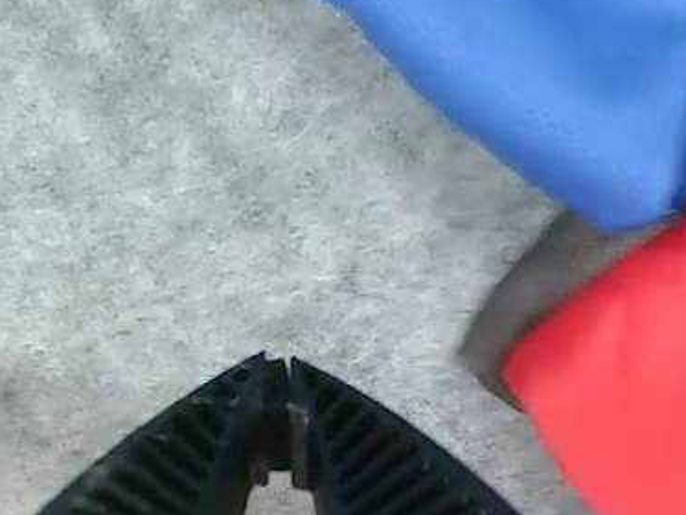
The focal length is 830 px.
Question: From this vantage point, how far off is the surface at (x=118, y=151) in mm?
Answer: 191

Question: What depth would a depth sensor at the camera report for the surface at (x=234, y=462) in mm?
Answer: 115

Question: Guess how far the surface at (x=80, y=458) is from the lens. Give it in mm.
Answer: 228

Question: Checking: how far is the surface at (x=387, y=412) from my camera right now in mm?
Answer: 121

